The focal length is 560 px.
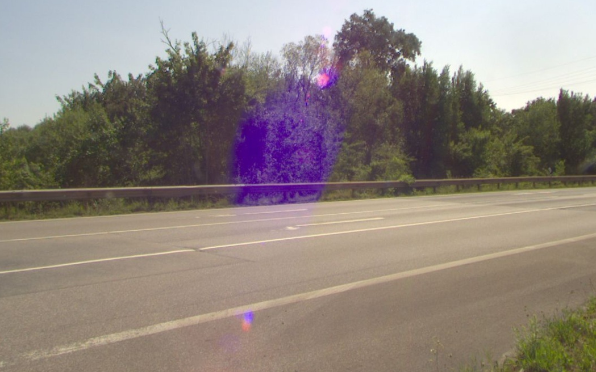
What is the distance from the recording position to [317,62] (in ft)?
173

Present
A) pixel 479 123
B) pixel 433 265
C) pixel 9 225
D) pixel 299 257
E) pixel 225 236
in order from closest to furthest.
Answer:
pixel 433 265, pixel 299 257, pixel 225 236, pixel 9 225, pixel 479 123

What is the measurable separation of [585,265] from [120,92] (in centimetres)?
3872

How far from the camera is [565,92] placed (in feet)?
220

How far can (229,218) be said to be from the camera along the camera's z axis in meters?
15.9

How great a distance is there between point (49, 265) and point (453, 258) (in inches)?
251

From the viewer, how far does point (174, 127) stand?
23.4 meters

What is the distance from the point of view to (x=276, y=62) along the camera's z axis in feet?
191

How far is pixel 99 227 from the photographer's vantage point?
13515 millimetres

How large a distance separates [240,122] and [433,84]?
32.6 metres

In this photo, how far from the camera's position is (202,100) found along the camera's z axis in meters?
22.0

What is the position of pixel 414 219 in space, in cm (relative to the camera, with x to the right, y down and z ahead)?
(336, 91, 1627)

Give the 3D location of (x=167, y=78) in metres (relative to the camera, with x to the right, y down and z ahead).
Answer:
(-5.34, -4.23, 22.50)

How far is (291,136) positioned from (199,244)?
28118 millimetres

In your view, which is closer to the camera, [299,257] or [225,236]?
[299,257]

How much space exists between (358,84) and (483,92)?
18.0 m

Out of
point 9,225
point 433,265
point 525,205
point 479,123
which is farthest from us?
point 479,123

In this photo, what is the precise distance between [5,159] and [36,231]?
9362 millimetres

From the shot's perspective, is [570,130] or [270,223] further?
[570,130]

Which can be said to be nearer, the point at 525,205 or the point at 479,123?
the point at 525,205

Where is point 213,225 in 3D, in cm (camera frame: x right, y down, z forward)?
(-211, 96, 1393)

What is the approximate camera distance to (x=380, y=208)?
19.8 meters

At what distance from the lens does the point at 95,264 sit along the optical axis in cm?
848
